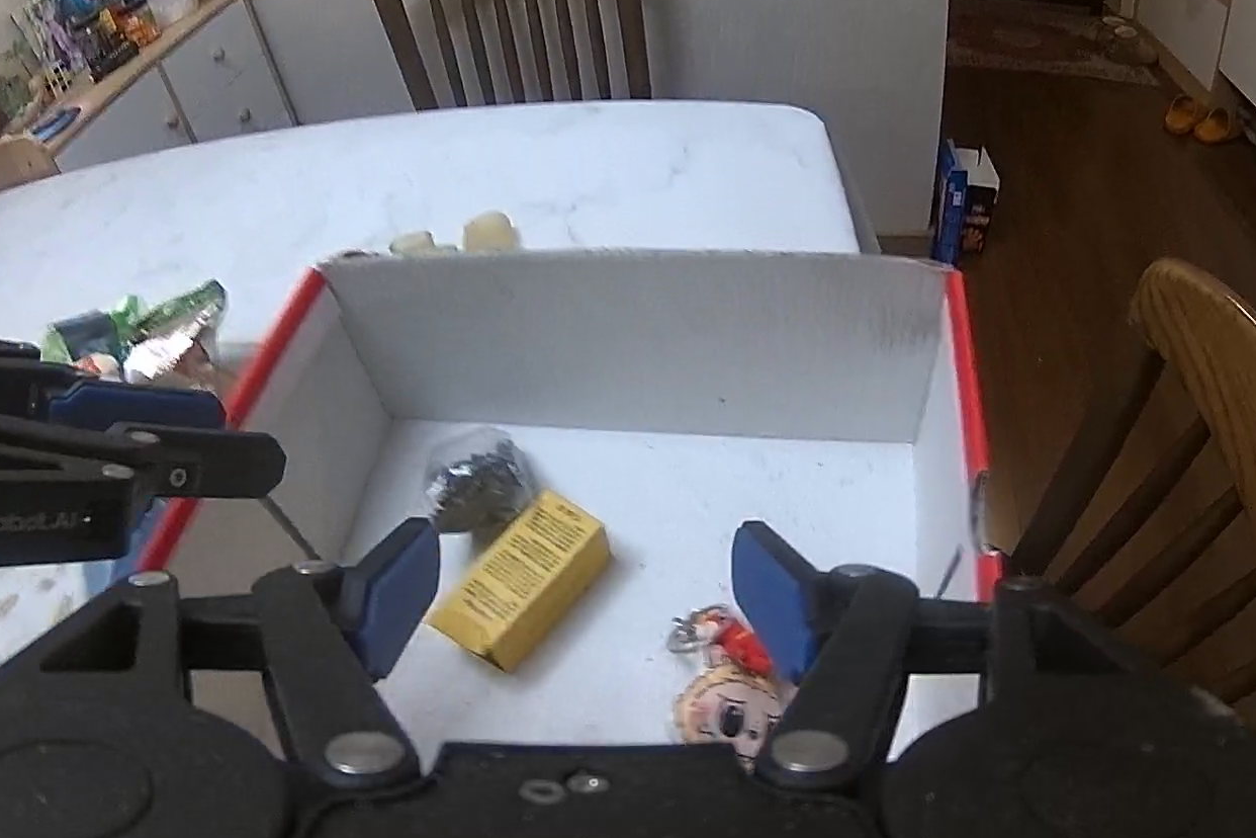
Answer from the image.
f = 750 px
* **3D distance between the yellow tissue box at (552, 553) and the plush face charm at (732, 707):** 9.5 cm
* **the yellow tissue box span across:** 4.0 cm
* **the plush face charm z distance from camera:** 23.4 cm
